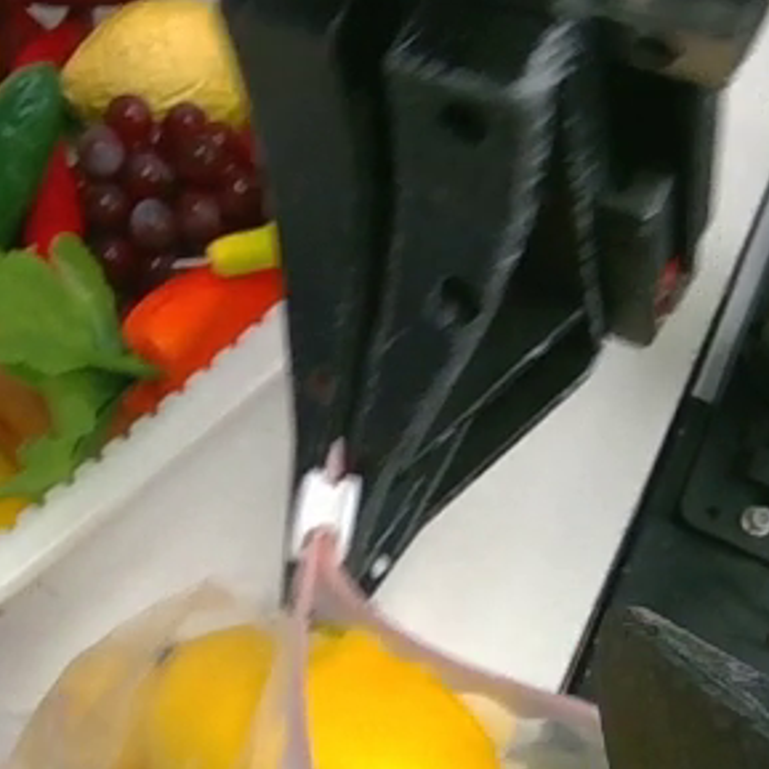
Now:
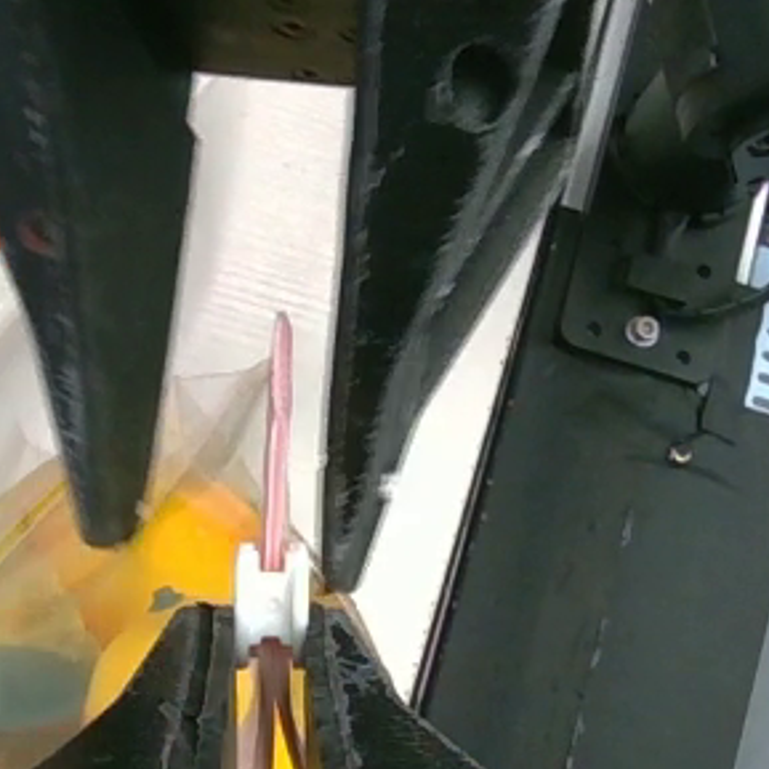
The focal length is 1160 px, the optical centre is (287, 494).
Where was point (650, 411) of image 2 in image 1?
[757, 595]
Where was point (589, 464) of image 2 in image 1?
[693, 638]
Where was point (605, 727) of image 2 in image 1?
out of view
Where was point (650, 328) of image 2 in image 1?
[766, 519]
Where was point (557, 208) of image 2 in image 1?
[687, 398]
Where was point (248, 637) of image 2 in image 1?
moved
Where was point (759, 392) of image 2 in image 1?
out of view
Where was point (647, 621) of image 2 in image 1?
out of view
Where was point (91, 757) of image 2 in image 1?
on the gripper
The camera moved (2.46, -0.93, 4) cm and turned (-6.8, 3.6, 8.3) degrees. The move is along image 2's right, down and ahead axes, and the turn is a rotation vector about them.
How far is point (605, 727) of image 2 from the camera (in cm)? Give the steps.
Same point in image 1: out of view, so can't triangulate
Depth by eye ≈ 47.4 cm
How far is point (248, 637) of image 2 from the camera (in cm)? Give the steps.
Same point in image 1: it moved, so can't triangulate
Depth by eye ≈ 13.2 cm
